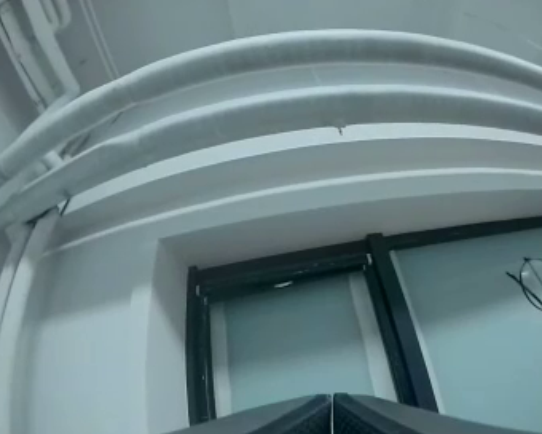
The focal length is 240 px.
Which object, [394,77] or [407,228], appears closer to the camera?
[394,77]

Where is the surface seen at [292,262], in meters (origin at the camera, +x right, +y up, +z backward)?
(0.098, -0.212, -1.129)

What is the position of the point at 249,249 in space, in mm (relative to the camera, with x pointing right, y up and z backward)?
(-102, -149, -1136)

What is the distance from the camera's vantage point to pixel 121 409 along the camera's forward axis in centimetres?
59.2

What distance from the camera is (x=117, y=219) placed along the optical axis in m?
1.18

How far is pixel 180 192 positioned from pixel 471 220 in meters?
1.48

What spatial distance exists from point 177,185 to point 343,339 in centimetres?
99.0

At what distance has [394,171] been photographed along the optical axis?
103.7cm

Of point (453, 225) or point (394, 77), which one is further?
point (453, 225)

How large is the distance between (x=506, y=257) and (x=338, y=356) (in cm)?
113.2

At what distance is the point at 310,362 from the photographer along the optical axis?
87.1 centimetres

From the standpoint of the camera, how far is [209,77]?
76.2 centimetres

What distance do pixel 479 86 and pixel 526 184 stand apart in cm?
59.7

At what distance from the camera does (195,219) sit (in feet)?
3.41

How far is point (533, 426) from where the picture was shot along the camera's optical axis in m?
0.37

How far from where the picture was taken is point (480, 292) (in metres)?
0.86

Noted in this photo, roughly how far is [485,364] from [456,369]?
0.524 ft

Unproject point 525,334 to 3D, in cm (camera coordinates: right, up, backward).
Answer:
(123.4, -50.4, -66.0)

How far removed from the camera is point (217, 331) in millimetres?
1047

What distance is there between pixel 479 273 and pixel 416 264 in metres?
0.36

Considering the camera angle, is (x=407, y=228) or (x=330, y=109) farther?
(x=407, y=228)
